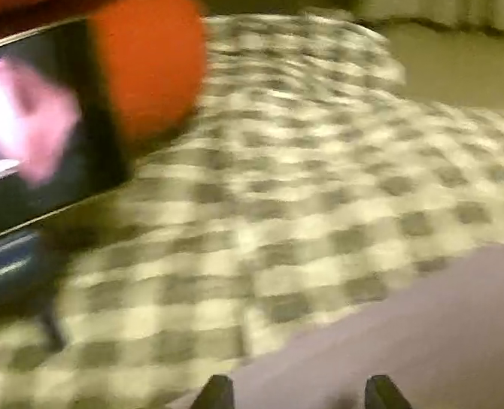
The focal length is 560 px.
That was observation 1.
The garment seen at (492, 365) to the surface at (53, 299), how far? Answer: 199mm
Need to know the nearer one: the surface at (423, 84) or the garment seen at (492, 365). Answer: The garment seen at (492, 365)
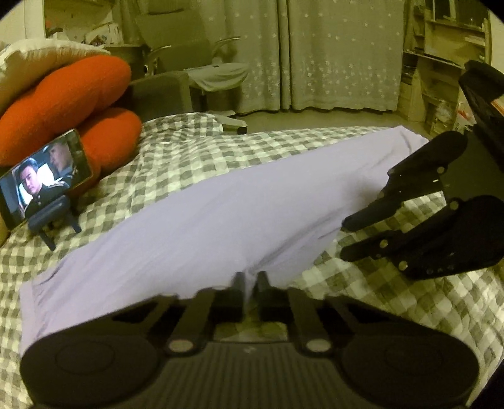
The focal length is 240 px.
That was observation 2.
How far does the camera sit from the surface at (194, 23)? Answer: 1199mm
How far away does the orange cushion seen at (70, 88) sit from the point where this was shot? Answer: 248mm
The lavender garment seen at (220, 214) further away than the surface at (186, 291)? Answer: Yep
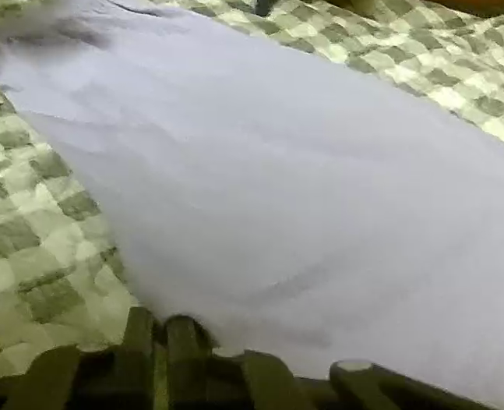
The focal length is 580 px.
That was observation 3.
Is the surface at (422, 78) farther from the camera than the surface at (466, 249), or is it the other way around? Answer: The surface at (422, 78)
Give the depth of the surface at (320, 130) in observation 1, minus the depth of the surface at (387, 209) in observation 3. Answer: 152mm
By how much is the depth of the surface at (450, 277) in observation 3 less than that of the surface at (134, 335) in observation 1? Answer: 32mm
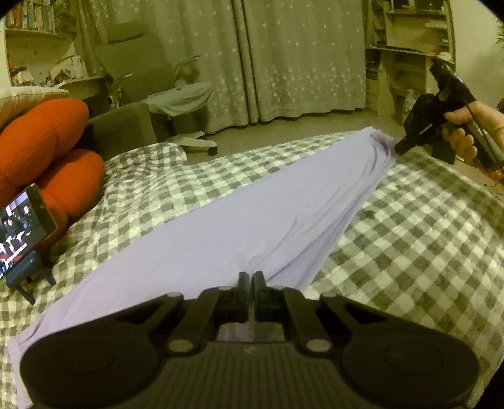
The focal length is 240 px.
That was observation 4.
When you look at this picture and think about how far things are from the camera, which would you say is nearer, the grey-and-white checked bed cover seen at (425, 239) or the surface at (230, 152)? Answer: The grey-and-white checked bed cover seen at (425, 239)
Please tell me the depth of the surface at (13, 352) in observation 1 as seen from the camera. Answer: 237mm
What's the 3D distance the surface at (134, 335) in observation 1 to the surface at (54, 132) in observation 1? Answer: 94mm
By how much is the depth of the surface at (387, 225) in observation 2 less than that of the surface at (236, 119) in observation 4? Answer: 1579mm
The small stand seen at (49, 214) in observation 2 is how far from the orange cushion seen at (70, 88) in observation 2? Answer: 209mm
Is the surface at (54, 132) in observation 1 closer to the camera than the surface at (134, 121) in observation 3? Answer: Yep
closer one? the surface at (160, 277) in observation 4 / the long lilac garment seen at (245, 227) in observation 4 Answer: The surface at (160, 277) in observation 4
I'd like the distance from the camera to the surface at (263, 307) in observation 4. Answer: 96mm
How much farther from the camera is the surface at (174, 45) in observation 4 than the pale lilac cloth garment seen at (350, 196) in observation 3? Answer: 1092mm
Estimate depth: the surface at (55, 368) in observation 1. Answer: 230mm
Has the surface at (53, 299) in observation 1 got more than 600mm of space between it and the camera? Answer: Nope
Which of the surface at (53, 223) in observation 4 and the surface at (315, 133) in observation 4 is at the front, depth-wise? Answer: The surface at (53, 223) in observation 4
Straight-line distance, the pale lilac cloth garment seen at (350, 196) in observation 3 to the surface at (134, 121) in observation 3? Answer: 104mm
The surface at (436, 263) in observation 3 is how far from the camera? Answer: 213mm
